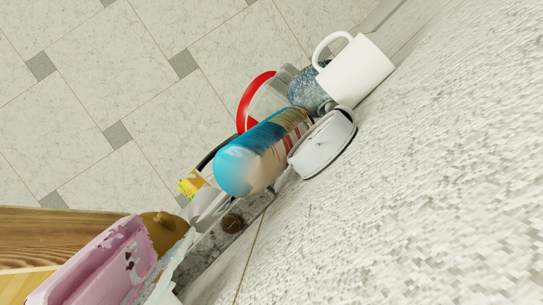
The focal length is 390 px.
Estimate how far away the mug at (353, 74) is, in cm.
58.0
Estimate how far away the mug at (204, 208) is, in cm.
80.0
